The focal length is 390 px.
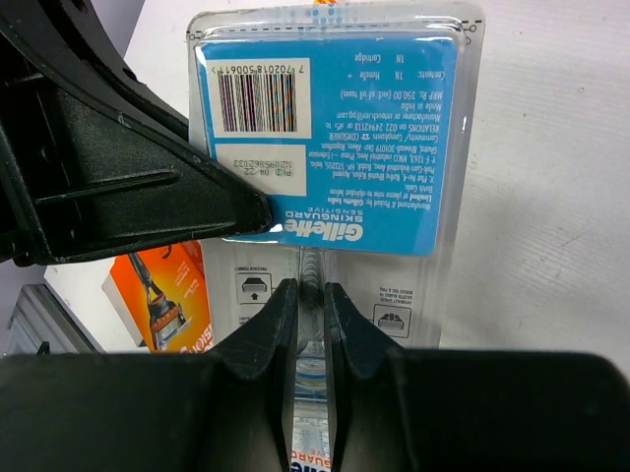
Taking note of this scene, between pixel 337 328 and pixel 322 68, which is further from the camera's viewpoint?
pixel 322 68

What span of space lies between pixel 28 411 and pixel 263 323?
0.069m

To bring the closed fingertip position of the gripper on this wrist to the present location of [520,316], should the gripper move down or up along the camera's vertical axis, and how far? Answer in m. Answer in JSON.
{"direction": "down", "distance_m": 0.042}

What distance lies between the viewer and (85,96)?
122 mm

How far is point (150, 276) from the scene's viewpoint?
1.250ft

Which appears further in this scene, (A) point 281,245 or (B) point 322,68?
(A) point 281,245

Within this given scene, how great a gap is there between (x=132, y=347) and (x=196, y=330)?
228 mm

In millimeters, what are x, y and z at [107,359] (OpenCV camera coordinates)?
(-18, 11, 34)

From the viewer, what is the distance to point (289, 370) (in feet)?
0.297

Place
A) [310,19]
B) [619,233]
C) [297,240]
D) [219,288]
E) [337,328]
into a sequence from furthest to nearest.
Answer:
[619,233]
[219,288]
[297,240]
[310,19]
[337,328]

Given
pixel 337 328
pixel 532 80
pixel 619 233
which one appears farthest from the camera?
pixel 532 80

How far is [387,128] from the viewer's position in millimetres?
122

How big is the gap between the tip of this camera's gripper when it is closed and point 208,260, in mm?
43

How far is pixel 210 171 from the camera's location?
0.133 metres

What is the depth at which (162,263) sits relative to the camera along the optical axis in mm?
373

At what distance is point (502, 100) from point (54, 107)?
0.307m

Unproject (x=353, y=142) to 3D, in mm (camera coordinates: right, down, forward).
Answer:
(13, -30, 126)

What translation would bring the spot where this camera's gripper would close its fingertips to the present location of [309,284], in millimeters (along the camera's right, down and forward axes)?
(2, 0, -5)

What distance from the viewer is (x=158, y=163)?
13.5 centimetres

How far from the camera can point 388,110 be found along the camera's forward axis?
12.0 centimetres

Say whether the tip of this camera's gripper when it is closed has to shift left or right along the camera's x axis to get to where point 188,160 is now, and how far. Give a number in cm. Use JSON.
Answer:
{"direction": "left", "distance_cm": 4.0}

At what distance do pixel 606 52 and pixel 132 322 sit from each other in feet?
1.720

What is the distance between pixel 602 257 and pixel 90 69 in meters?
0.315

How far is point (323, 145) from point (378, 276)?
5.7 centimetres

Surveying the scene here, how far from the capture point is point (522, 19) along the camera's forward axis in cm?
30.9

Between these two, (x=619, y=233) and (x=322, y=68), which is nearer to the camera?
(x=322, y=68)

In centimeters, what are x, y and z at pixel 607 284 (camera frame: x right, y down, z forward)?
(20.0, 3.4, 26.0)
